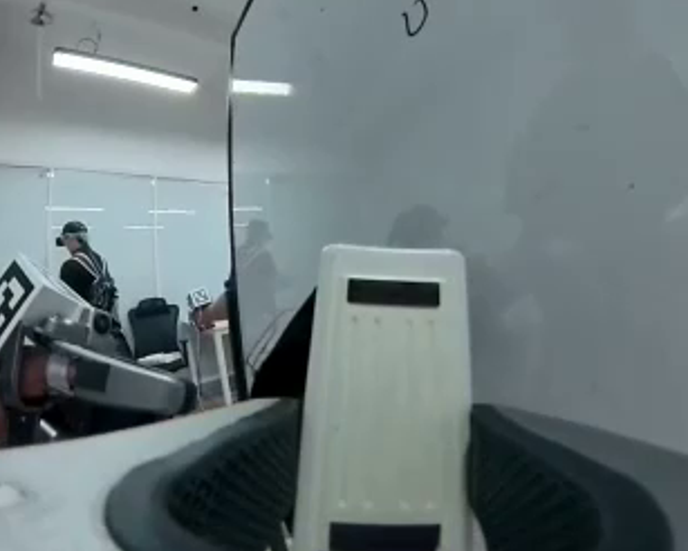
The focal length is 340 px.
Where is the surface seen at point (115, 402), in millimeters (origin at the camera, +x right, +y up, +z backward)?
(-145, -82, -194)

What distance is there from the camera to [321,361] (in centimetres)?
10.4

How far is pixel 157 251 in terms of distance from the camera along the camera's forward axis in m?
3.901

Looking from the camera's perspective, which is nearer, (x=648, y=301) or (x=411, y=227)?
(x=648, y=301)

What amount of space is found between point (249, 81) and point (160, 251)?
3954 mm

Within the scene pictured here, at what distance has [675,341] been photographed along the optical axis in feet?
0.345

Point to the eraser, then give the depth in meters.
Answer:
(379, 417), 0.099 meters

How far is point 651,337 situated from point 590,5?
0.536 ft

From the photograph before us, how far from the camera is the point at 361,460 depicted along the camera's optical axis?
0.313 feet

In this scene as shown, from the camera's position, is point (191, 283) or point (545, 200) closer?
point (545, 200)

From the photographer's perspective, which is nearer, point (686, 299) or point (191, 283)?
point (686, 299)

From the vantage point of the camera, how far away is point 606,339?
13.2 cm

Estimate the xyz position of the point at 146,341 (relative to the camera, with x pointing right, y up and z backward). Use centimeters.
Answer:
(-226.7, -78.9, -368.6)

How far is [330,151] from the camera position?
32.1 centimetres

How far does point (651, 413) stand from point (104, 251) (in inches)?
174.73

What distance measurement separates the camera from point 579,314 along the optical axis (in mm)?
142

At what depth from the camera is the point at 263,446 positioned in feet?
0.277

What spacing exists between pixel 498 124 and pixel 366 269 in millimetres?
129
